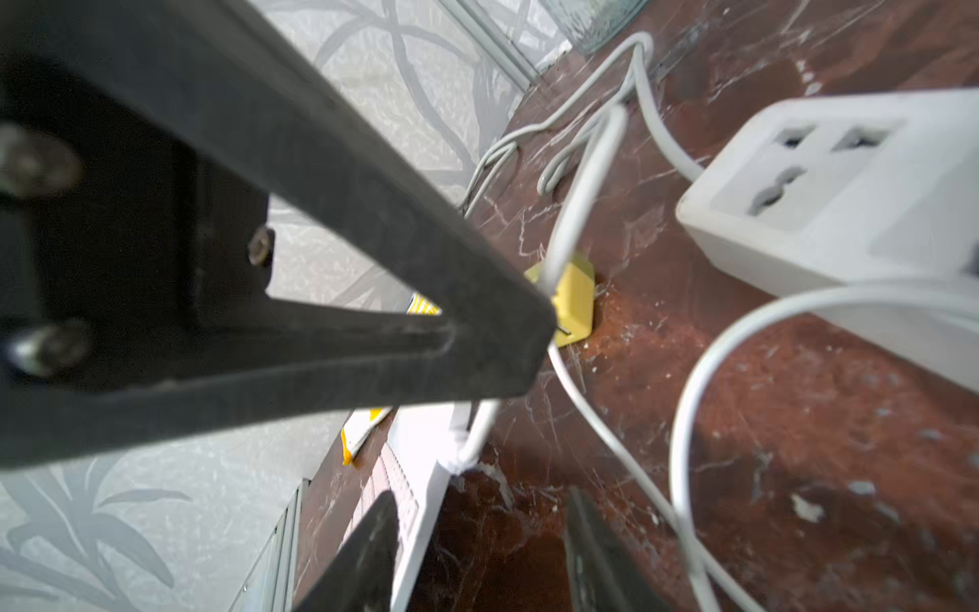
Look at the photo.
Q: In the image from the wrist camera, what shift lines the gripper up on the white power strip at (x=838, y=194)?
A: 94mm right, 72mm up
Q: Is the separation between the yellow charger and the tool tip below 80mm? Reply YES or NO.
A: NO
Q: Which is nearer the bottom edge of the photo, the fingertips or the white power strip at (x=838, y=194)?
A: the fingertips
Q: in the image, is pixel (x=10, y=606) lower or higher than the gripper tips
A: lower
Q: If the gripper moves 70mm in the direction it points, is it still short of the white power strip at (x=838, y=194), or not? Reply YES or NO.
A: NO
